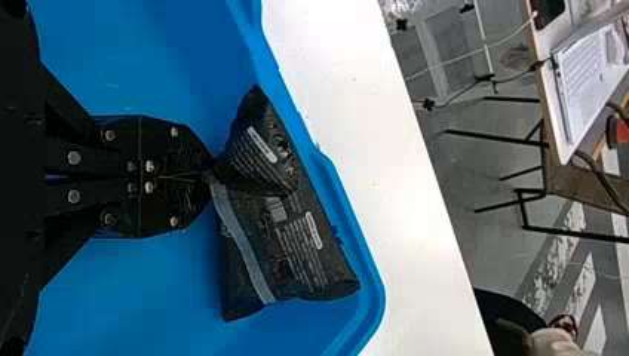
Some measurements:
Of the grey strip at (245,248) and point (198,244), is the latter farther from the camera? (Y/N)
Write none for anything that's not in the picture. Y.
